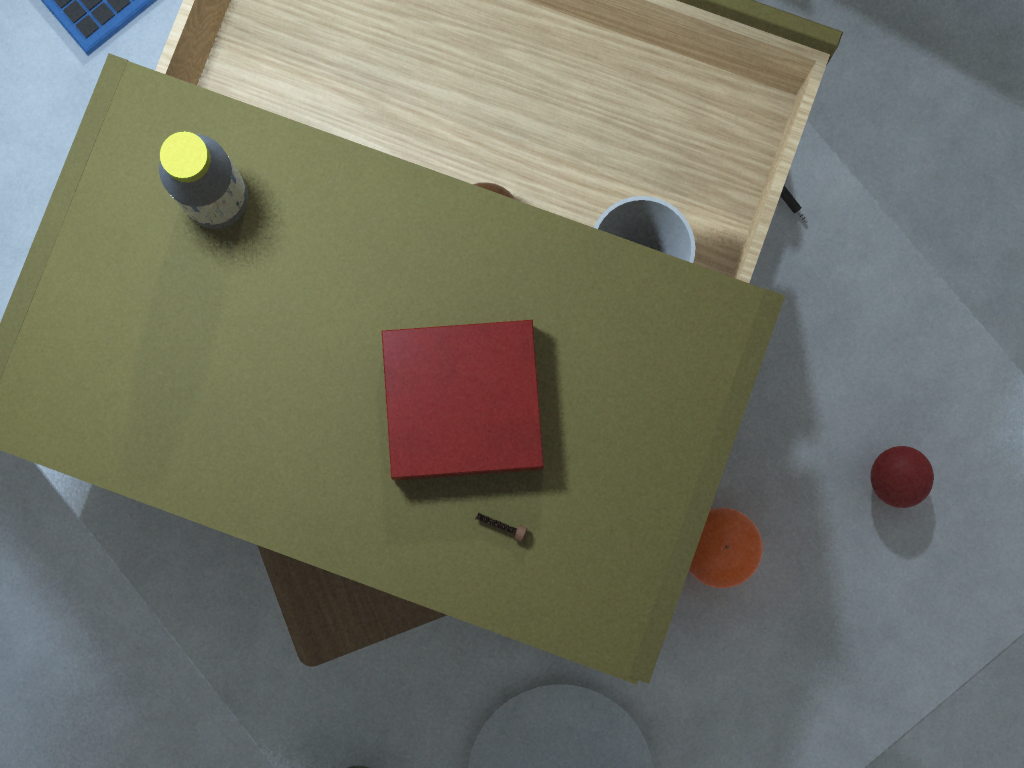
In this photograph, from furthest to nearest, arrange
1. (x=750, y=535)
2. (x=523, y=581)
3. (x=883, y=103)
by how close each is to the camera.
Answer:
1. (x=883, y=103)
2. (x=750, y=535)
3. (x=523, y=581)

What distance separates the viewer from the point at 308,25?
1384mm

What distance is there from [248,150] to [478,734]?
2.015ft

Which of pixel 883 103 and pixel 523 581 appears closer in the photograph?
pixel 523 581

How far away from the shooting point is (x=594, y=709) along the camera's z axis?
159.2 centimetres

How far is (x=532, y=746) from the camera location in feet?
5.238

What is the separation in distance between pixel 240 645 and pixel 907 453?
633 mm

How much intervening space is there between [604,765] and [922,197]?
1069 millimetres

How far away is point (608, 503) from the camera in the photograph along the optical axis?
1212 mm

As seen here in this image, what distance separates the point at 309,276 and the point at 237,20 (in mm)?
273

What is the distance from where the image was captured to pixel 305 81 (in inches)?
54.30

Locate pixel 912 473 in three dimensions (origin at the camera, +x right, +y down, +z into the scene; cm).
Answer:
(35.9, 8.0, 157.2)

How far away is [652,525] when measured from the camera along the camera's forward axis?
1210mm

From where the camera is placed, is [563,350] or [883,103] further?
[883,103]

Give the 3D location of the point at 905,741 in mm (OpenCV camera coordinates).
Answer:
(509, 462, 2268)

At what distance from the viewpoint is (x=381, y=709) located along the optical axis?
1.604 metres

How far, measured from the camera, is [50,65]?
1.673 metres
